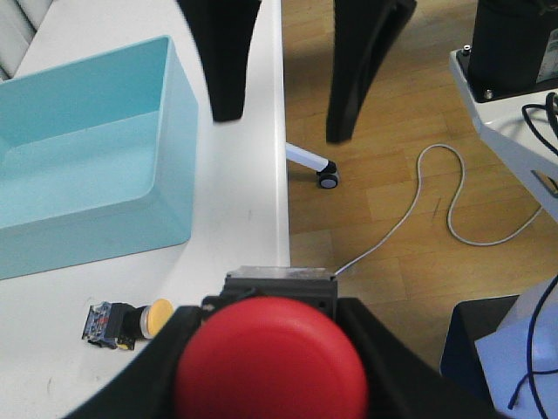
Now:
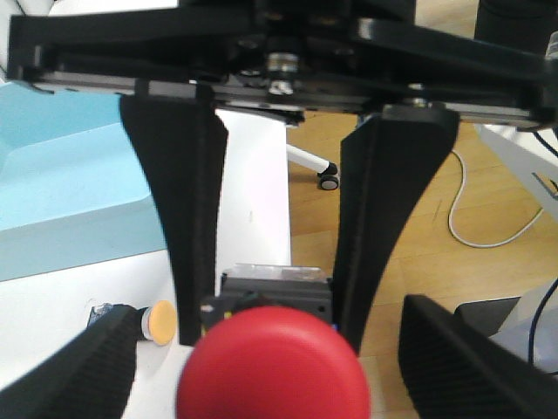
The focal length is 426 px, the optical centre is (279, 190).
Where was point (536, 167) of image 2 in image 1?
[536, 165]
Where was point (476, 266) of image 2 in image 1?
[475, 264]
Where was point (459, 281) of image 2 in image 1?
[458, 279]
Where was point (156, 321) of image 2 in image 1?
[155, 320]
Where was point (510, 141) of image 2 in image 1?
[510, 139]
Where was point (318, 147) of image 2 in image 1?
[317, 145]
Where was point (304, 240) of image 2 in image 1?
[303, 239]
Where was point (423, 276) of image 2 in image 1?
[422, 274]
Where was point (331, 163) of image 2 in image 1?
[330, 162]
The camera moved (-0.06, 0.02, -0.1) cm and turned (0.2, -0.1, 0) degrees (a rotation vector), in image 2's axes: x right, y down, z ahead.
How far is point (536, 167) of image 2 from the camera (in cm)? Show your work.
Same point in image 1: (536, 165)
Lens distortion: small
Without the rotation = (536, 165) rotated by (-0.2, 0.1, 0) degrees = (537, 166)
Shift in x = 537 - 536 = 1 px, too small to triangulate
Depth ≈ 45.1 cm
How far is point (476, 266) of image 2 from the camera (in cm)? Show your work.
Same point in image 1: (475, 264)
Lens distortion: small
Without the rotation = (475, 264) rotated by (-0.2, 0.1, 0) degrees = (476, 266)
Shift in x = 476 - 476 = 0 px, too small to triangulate
Depth ≈ 118.1 cm
